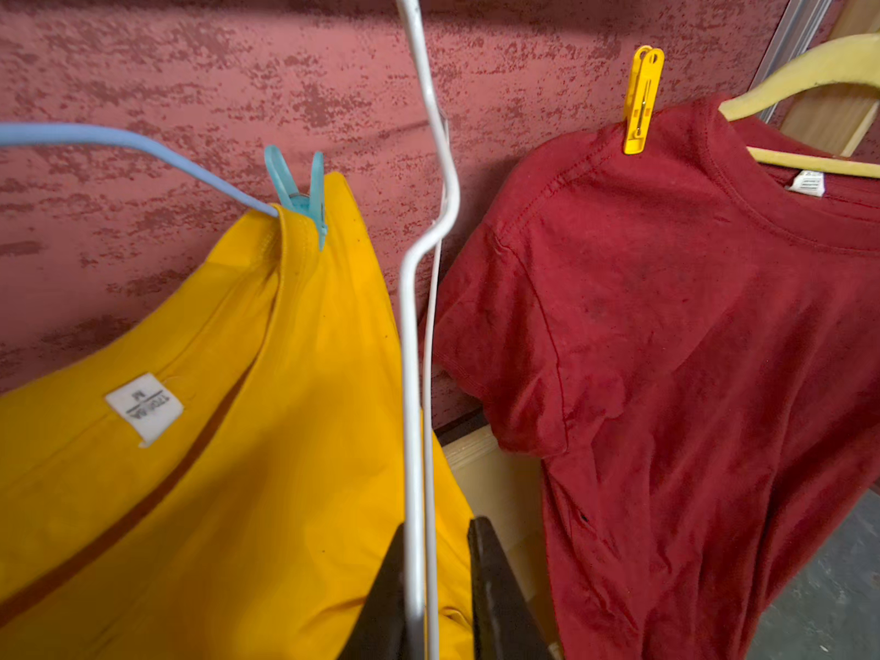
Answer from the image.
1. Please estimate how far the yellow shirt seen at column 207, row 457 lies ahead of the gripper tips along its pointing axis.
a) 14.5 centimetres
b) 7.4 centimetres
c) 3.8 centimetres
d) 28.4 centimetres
c
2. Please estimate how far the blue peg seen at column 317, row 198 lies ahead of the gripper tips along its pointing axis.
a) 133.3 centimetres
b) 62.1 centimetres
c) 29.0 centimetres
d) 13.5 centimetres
d
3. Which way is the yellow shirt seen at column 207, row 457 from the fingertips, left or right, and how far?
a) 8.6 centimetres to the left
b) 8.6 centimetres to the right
a
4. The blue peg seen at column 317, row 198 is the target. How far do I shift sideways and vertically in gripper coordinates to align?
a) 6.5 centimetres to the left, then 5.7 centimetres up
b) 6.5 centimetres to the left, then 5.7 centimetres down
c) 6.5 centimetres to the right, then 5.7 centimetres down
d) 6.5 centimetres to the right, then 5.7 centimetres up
a
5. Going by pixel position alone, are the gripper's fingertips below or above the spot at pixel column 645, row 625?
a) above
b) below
a
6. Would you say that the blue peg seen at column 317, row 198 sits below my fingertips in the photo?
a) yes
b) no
b
